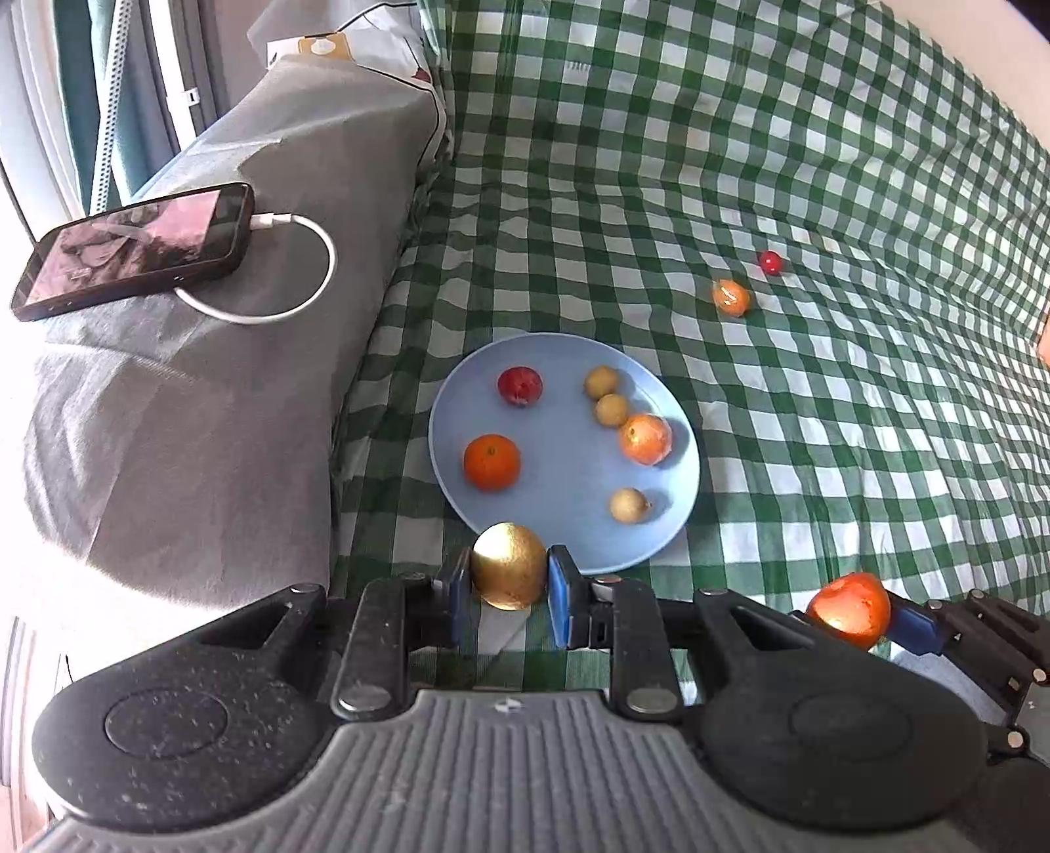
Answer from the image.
Operator: How wide must the gripper open to fit around the red fruit at (x=519, y=386)? (in centimetres)
Robot: Approximately 3.2 cm.
Operator: dist the phone at (x=176, y=241) to the green-and-white checked cloth at (x=636, y=146)? (in centimetres)
Robot: Estimated: 55.9 cm.
Operator: Depth reading at the red fruit at (x=519, y=386)? (in centimetres)
Robot: Roughly 35.0 cm.
Operator: Can you tell me which is farther away, the light blue plate at (x=574, y=466) or the phone at (x=176, y=241)?
Robot: That would be the light blue plate.
